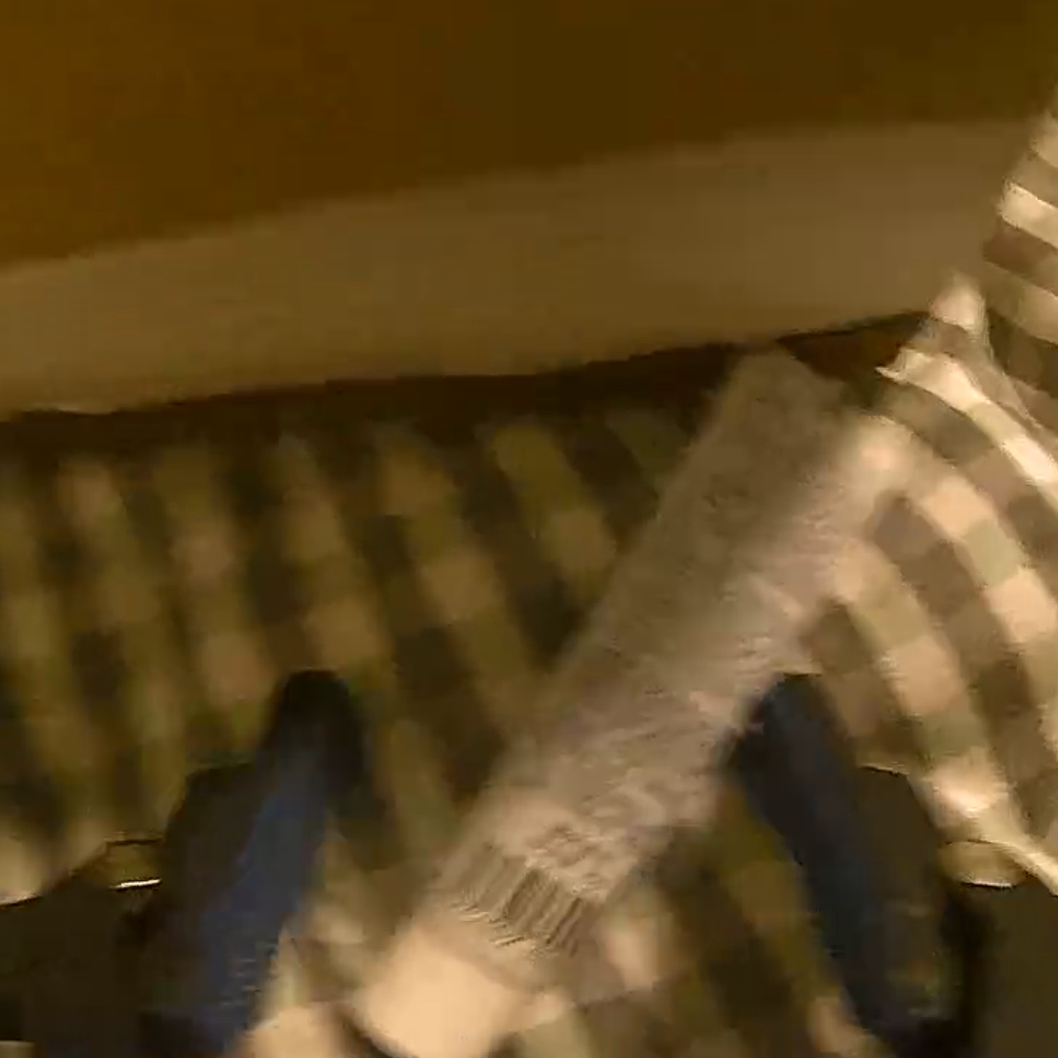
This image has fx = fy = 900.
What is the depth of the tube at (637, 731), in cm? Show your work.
Actual size ≈ 2.5 cm
Opposite edges: (552, 679), (715, 780)
Size in pixels = √((715 − 552)² + (780 − 679)²) = 192 px
Distance from the camera = focal length × actual size ÷ size in pixels = 900 × 2.5 ÷ 192 = 11.7 cm
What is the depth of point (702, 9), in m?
0.069
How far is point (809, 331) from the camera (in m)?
0.123
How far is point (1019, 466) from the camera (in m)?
0.125
